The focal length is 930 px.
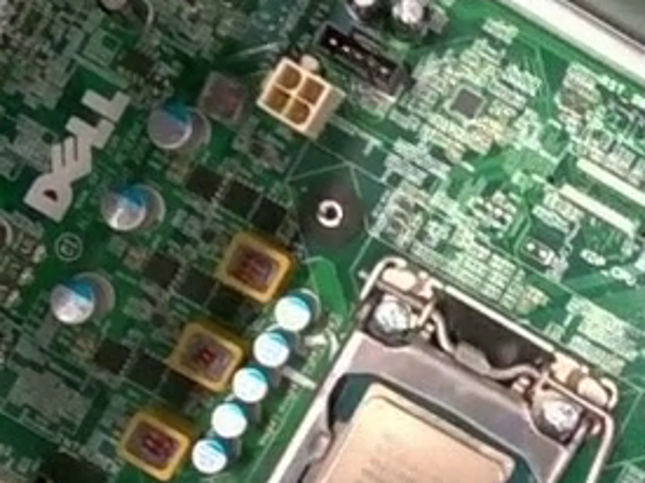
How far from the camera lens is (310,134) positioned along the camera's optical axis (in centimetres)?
17.1

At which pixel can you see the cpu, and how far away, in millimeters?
[404, 474], 169 millimeters

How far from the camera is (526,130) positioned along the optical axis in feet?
0.557

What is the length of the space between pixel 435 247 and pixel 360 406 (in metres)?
0.032

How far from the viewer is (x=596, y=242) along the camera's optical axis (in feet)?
0.550

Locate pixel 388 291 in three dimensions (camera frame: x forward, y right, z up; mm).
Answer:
(172, 12, -9)

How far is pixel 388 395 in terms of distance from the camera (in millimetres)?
170

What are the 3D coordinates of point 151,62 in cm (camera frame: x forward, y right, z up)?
(18.0, -3.1, 3.3)

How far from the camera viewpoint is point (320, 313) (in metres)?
0.175

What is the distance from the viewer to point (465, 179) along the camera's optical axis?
6.75 inches

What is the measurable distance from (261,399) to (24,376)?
0.045 meters

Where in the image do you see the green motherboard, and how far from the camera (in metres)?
(517, 144), 0.170 metres

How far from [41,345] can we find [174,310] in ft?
0.085

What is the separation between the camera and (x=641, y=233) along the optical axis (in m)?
0.166

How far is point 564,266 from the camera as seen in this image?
0.553 ft
